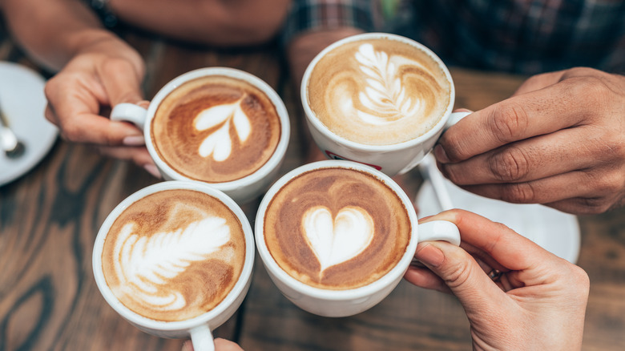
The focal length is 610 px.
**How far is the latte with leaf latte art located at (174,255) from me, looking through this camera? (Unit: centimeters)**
37.4 centimeters.

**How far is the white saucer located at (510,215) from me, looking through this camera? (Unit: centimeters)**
49.8 centimeters.

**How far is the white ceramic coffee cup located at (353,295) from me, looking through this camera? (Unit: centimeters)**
34.0 centimeters.

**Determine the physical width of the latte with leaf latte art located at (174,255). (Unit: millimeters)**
89 millimeters.

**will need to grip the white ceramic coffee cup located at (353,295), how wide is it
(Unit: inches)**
3.5 inches.

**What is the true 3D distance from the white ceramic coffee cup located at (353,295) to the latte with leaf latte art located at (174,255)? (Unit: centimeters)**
11.5 centimeters.

